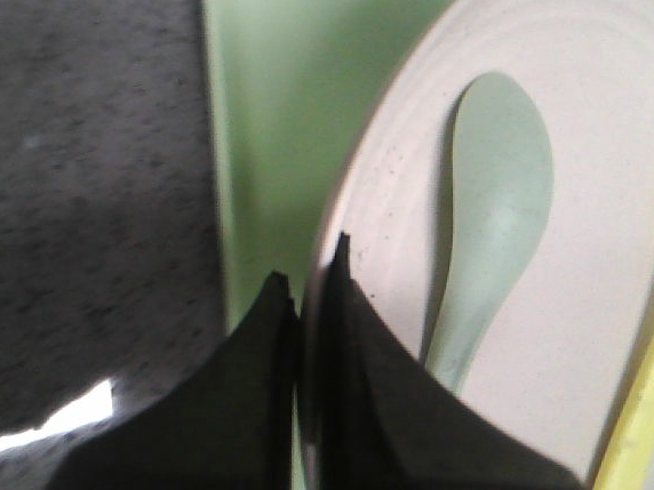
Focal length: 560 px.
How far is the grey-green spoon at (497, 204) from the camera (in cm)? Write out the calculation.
Actual size ≈ 7.8 cm
Opposite edges: (481, 337), (513, 80)
Size in pixels = √((513 − 481)² + (337 − 80)²) = 259 px
Depth = focal length × actual size ÷ size in pixels = 560 × 7.8 ÷ 259 = 16.9 cm
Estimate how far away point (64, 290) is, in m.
0.172
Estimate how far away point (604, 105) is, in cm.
18.5
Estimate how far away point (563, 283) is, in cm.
18.8
